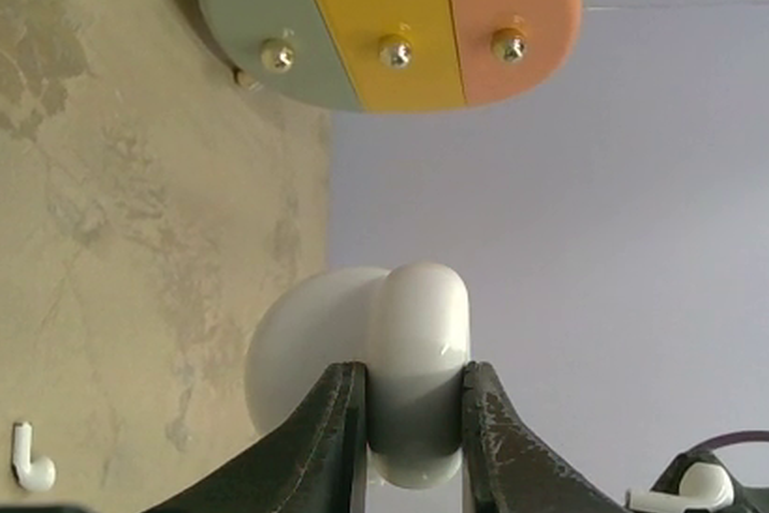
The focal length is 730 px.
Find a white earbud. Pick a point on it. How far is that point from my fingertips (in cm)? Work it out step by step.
Where the fingertips would meet: at (414, 378), depth: about 14.8 cm
White earbud: at (36, 472), depth: about 30.8 cm
Ahead = object depth - fingertip depth = 30.8 - 14.8 = 16.0 cm
Right of the fingertips: about -17.1 cm
Down from the fingertips: about 6.8 cm
Distance = sqrt(ahead^2 + right^2 + down^2) = sqrt(16.0^2 + (-17.1)^2 + 6.8^2) = 24.4 cm
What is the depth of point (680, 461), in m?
0.23
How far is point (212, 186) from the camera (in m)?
0.52
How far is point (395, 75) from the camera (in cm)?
51.5
